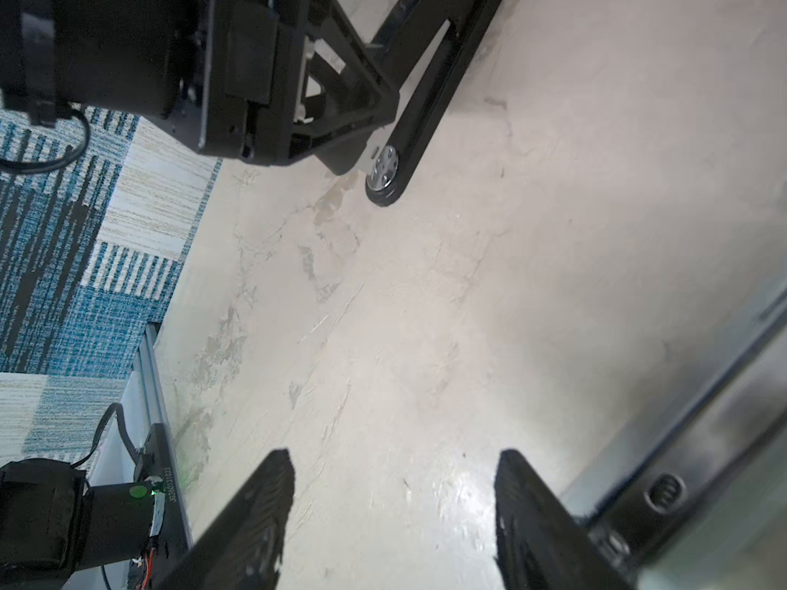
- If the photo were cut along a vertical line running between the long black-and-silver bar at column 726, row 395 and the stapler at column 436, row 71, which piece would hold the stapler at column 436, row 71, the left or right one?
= left
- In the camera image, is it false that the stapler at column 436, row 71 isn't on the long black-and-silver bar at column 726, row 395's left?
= yes
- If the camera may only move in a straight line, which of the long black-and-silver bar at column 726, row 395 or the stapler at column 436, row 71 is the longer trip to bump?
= the stapler
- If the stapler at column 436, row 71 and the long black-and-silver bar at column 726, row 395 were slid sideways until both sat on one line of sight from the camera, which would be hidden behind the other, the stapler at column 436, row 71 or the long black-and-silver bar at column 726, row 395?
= the stapler
